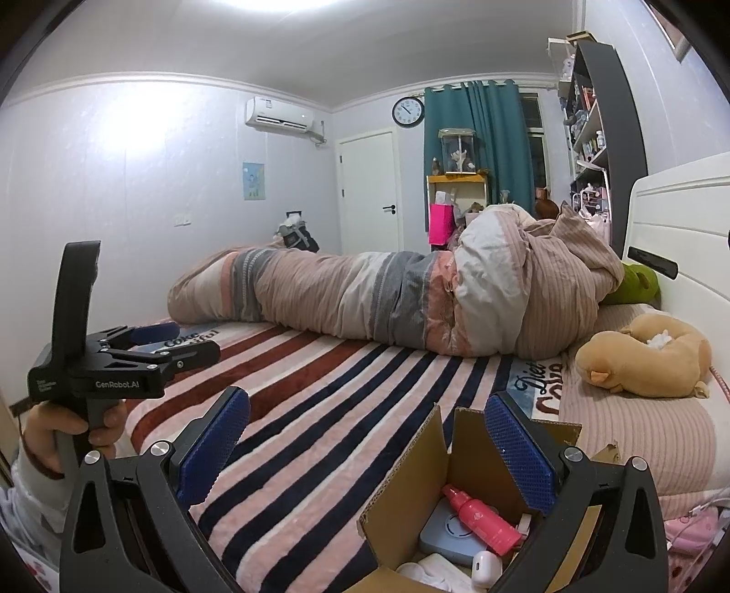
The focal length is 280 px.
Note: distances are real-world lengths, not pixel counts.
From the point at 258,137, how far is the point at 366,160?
141.8 cm

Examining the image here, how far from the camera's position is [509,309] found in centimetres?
56.0

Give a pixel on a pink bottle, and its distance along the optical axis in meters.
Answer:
(481,520), 0.217 meters

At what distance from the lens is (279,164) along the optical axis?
2775 mm

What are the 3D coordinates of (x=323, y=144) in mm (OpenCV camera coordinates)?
(-544, -2217, 3251)

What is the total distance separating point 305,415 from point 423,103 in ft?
11.28

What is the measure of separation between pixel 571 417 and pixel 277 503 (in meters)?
0.49

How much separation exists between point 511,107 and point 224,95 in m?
2.96

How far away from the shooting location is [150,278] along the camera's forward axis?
183.8 cm

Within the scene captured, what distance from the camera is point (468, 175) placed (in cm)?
243.5

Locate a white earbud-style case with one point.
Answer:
(485,566)

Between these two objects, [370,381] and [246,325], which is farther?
[246,325]

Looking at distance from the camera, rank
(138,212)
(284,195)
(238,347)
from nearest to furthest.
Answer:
1. (238,347)
2. (138,212)
3. (284,195)

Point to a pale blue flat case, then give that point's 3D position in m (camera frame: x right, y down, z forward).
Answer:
(445, 540), at (0.089, 0.252, 0.222)

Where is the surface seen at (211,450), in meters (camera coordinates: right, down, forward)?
(-0.055, 0.050, 0.081)

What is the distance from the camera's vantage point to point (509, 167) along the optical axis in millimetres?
2320

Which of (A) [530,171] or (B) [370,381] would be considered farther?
(A) [530,171]

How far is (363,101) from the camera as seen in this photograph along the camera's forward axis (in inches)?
115.53

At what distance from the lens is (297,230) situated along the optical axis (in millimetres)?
2646

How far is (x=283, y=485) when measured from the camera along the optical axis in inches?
13.56
